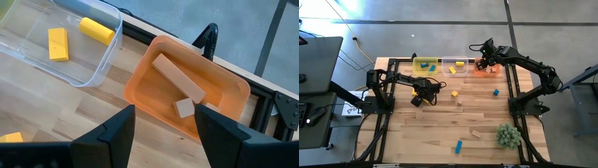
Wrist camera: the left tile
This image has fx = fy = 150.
From the jaws, how far left or right is the orange bin at x=139, y=88?
A: right 3.7 cm
B: left 3.7 cm

B

9.8 cm forward along the gripper axis — would that still leave it short of the orange bin at x=139, y=88?
A: No
B: Yes

B

